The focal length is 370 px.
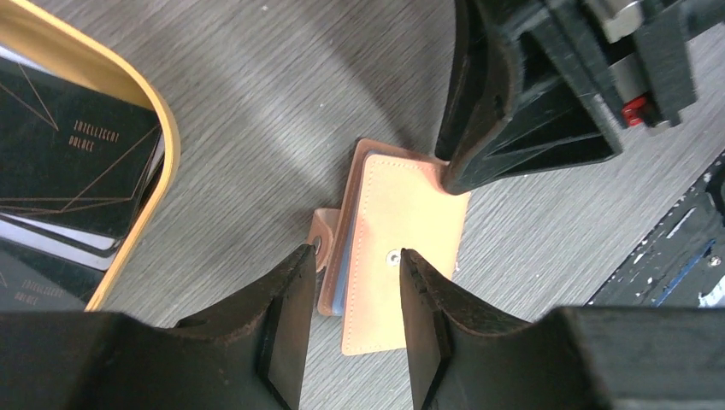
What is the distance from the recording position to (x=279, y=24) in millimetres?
182

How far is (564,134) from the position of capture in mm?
148

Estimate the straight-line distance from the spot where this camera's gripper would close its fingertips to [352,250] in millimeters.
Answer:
35

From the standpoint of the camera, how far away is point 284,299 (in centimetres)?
8.8

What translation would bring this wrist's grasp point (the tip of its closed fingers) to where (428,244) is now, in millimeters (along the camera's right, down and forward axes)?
(39, 3, 52)

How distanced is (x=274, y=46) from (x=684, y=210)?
0.36 metres

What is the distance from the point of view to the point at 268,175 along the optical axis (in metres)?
0.19

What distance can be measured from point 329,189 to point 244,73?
73 millimetres

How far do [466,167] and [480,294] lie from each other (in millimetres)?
122

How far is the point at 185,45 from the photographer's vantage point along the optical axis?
17.0cm

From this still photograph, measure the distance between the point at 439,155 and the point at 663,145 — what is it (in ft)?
0.71

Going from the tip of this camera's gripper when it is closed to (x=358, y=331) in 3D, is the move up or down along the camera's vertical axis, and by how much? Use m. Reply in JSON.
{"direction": "down", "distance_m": 0.047}

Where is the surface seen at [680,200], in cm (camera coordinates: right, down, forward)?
(27.0, -0.6, 31.0)

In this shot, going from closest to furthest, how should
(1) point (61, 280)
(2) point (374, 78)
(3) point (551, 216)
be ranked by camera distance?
(1) point (61, 280) → (2) point (374, 78) → (3) point (551, 216)

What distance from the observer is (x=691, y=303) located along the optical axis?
335 mm

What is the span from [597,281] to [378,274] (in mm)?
209

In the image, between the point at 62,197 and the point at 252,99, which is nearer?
the point at 62,197

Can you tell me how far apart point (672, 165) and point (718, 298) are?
15.9 cm

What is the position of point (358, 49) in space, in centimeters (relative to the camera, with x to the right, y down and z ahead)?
(-0.2, -8.4, 19.7)

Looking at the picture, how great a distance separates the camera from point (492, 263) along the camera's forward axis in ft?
0.84

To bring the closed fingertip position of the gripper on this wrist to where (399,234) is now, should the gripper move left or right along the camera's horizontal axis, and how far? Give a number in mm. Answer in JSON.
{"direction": "right", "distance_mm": 22}

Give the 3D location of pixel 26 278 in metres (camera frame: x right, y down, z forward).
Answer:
(-0.145, 0.031, 0.159)

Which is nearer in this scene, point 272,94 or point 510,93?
point 510,93

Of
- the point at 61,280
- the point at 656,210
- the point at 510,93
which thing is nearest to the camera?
the point at 510,93

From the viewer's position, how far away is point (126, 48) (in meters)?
0.16

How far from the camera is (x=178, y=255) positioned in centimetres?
18.6

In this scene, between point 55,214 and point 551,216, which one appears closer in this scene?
point 55,214
